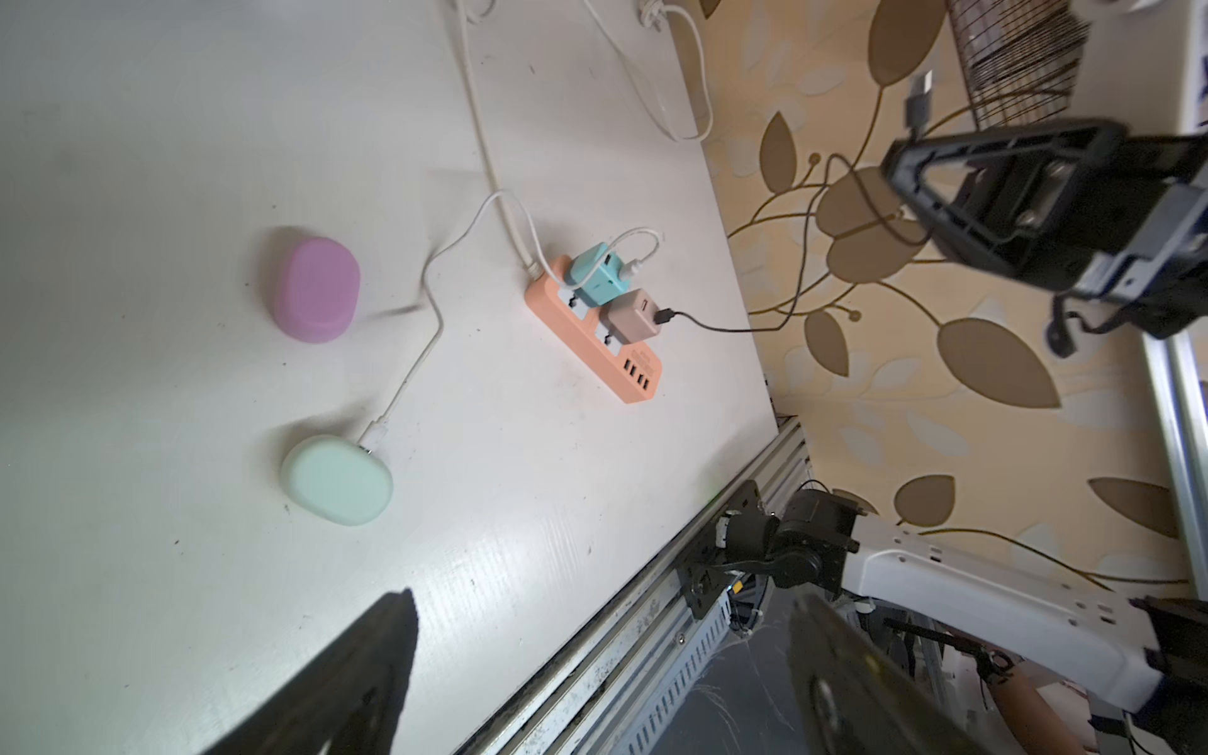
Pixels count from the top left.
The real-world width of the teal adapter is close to 1.7 inches.
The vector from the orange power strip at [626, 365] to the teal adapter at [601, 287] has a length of 3.4 inches.
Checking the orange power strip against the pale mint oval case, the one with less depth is the pale mint oval case.
